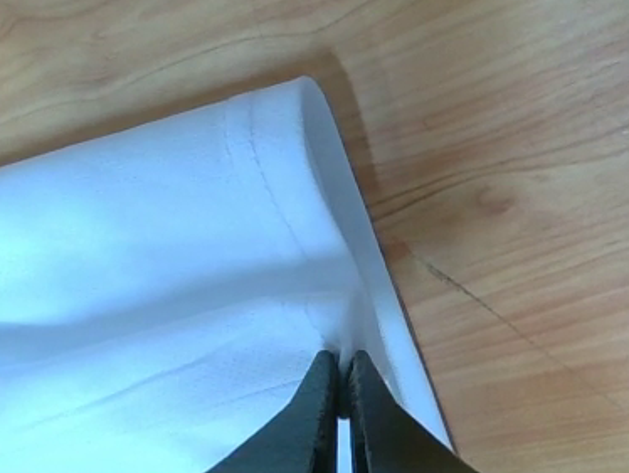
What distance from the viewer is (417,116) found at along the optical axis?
0.490 ft

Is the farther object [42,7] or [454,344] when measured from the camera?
[454,344]

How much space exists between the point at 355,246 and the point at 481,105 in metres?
0.045

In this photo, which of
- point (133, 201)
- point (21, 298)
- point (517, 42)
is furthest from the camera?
point (21, 298)

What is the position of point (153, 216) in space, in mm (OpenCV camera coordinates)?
(-39, -5, 161)

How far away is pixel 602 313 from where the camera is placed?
163mm

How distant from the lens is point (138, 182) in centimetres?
15.7

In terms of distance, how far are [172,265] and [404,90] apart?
72mm

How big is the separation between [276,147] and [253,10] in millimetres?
30

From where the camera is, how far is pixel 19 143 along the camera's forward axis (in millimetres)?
172

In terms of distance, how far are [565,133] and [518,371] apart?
0.223 feet

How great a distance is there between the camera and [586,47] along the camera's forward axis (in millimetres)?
135

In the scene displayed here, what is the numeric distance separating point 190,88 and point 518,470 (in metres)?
0.144

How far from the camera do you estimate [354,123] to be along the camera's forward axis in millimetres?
153

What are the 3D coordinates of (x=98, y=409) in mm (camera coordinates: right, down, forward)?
(-65, 52, 196)

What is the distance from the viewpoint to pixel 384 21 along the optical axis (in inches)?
5.56

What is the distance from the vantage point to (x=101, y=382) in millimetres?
191

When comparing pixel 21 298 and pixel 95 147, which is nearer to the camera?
pixel 95 147

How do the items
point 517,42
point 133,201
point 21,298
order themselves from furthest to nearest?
point 21,298 > point 133,201 > point 517,42

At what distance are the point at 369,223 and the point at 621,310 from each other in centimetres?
6.9

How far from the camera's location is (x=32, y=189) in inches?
6.44

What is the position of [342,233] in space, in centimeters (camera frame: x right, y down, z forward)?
(0.7, -0.1, 15.6)

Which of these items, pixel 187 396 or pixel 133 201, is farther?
pixel 187 396
